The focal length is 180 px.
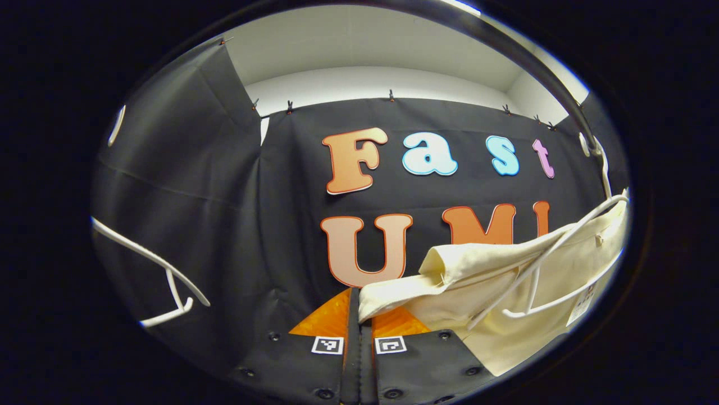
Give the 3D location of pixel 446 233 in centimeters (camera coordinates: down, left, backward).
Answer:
(11.9, -32.6, -60.5)

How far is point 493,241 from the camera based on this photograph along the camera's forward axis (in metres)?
0.550

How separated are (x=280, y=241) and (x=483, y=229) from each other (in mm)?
815

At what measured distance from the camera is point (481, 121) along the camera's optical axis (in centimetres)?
74.0

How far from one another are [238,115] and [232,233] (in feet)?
2.034

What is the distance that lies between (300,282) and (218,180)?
554mm

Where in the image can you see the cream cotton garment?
[484, 289]

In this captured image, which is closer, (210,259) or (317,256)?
(210,259)

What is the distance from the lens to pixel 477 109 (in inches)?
30.90

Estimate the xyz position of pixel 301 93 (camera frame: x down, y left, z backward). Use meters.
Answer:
(-0.963, 0.435, -1.069)

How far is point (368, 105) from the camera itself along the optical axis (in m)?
0.886

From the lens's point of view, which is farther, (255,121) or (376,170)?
(255,121)

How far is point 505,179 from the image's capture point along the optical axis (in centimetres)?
60.1

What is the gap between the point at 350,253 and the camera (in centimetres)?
62.1

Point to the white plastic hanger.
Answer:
(533, 287)

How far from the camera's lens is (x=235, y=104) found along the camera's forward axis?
0.564 m

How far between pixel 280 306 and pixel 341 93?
1.437m

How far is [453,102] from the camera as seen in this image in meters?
0.826

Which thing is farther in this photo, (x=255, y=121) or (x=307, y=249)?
(x=255, y=121)
